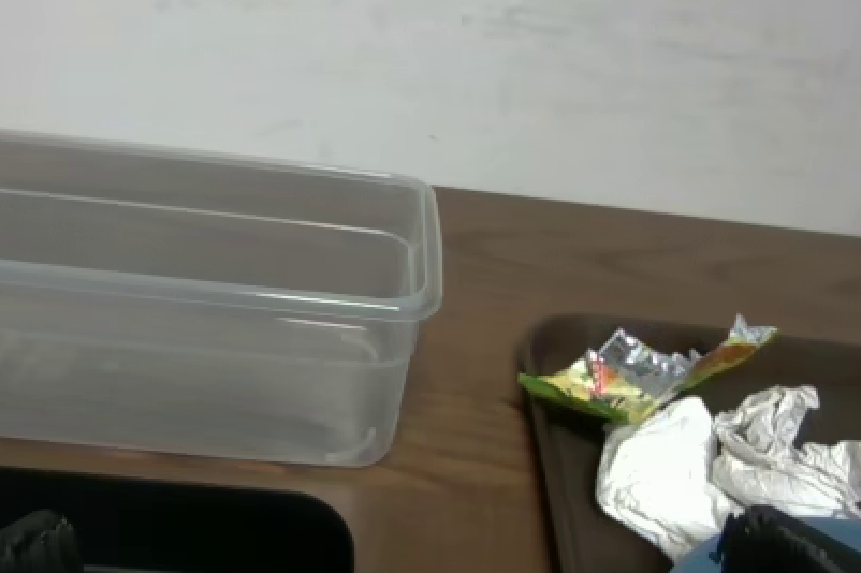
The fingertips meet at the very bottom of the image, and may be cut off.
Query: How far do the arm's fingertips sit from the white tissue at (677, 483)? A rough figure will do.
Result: about 25 cm
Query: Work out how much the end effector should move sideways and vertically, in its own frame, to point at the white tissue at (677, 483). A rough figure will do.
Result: 12 cm right, 14 cm down
